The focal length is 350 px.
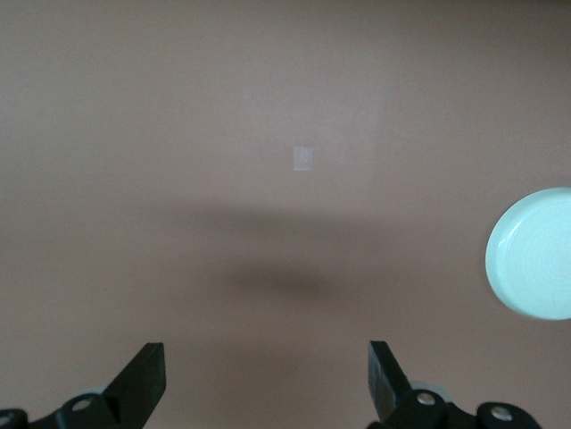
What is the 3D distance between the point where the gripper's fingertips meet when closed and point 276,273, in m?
0.308

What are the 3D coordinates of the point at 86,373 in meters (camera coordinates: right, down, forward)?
(-0.296, 0.227, 0.503)

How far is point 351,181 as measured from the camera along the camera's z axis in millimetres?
451

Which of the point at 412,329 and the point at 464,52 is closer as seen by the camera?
the point at 464,52

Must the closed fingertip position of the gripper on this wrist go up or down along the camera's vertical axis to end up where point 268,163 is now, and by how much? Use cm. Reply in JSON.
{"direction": "up", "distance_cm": 13.4}

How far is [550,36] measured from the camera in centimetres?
41.8

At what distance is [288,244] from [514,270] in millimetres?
294

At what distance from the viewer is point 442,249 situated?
462 millimetres

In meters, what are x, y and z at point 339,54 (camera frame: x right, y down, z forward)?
(0.064, -0.204, 0.428)

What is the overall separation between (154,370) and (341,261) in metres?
0.351

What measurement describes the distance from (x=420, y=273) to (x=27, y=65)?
58.1 cm

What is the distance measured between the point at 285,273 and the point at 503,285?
11.34 inches

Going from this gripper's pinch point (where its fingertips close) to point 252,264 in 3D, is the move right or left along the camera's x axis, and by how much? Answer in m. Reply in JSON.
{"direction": "left", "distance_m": 0.038}

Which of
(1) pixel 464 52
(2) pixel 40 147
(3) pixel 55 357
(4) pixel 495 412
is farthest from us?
(3) pixel 55 357

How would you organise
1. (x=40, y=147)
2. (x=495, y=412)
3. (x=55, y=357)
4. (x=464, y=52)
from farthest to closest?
1. (x=55, y=357)
2. (x=40, y=147)
3. (x=464, y=52)
4. (x=495, y=412)

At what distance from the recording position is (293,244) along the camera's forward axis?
46.6 cm

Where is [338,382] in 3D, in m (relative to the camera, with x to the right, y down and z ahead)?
(0.072, 0.236, 0.494)

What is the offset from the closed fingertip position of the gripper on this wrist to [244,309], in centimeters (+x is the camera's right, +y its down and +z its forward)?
(-5.1, 6.5, 31.7)

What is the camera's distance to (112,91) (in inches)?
17.41

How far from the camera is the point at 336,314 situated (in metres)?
0.479

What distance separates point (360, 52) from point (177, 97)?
0.783ft

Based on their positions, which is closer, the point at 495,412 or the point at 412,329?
the point at 495,412

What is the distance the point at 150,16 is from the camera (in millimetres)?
427

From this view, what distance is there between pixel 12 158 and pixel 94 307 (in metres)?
0.227

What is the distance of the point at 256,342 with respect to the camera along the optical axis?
488 mm

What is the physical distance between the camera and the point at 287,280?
1.553 ft
